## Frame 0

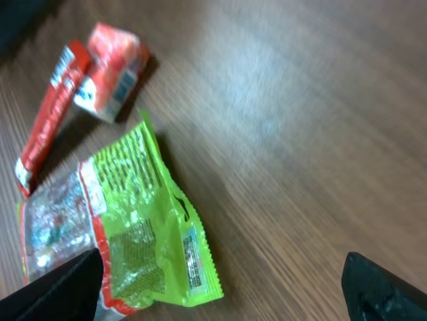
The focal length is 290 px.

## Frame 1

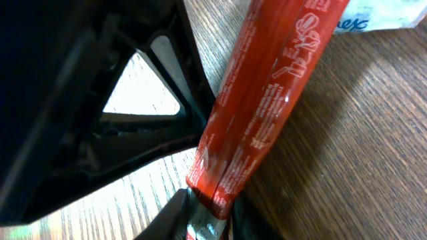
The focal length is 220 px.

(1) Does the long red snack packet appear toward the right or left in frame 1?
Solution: right
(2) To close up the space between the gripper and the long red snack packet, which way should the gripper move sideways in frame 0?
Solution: left
